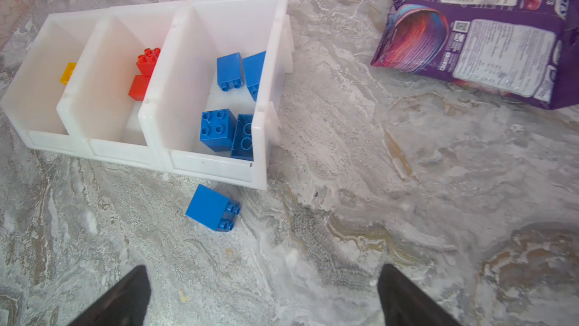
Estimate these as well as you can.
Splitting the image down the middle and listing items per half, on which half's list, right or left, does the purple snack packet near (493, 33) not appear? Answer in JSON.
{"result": "left"}
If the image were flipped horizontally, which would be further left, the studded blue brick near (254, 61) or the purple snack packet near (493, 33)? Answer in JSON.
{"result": "the purple snack packet"}
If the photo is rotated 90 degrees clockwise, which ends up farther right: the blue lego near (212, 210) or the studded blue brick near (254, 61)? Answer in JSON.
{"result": "the studded blue brick"}
